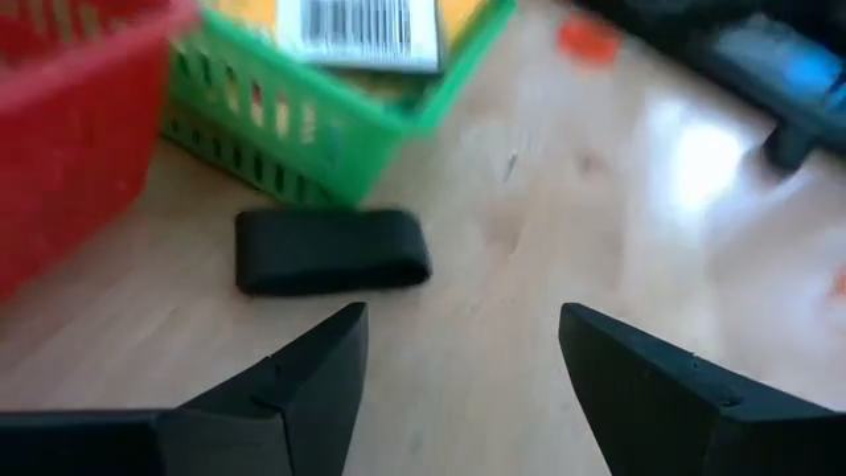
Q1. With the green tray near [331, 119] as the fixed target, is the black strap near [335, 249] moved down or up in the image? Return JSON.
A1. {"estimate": "up"}

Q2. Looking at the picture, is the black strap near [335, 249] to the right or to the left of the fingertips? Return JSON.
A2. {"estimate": "left"}

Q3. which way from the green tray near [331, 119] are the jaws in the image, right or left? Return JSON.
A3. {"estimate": "right"}

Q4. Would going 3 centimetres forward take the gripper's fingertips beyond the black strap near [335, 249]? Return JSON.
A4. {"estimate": true}

